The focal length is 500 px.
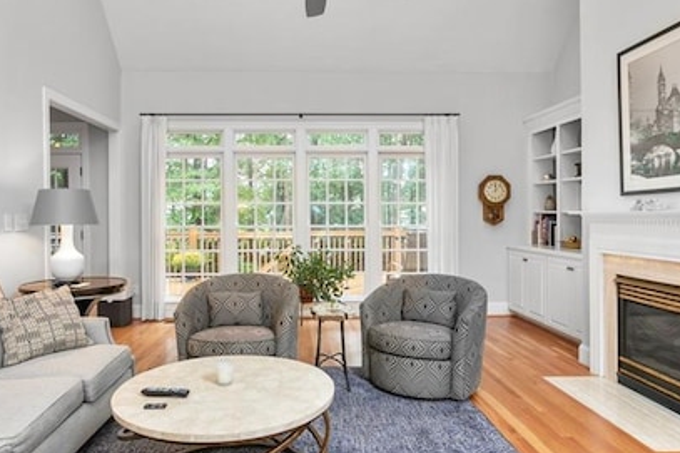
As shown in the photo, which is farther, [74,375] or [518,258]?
[518,258]

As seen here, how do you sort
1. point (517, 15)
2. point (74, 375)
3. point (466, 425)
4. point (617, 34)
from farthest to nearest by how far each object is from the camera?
point (517, 15) → point (617, 34) → point (466, 425) → point (74, 375)

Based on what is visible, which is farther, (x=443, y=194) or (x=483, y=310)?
(x=443, y=194)

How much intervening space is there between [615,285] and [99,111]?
204 inches

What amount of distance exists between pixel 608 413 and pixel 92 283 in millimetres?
3817

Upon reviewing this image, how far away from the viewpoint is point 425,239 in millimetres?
6468

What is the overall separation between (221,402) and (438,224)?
4.64 m

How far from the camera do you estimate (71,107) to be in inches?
183

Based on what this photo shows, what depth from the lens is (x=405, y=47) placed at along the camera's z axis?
613 cm

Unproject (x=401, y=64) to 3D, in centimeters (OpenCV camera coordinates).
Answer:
(74, -197, 631)

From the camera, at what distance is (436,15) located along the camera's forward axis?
5.80 metres

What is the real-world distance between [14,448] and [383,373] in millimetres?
2339

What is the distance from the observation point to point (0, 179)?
3.48 metres

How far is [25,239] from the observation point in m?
3.76

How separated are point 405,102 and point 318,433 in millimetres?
4723

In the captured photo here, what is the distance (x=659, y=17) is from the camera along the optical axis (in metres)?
3.47

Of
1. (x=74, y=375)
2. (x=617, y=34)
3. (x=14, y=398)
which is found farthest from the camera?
(x=617, y=34)

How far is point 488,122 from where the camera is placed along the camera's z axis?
6.48 m

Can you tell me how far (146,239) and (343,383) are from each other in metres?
3.46

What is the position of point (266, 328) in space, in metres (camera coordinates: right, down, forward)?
(-0.56, 0.77, 3.68)

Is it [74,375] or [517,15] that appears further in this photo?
[517,15]

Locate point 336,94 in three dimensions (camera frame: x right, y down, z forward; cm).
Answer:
(-6, -162, 633)

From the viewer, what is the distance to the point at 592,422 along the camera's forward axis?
120 inches
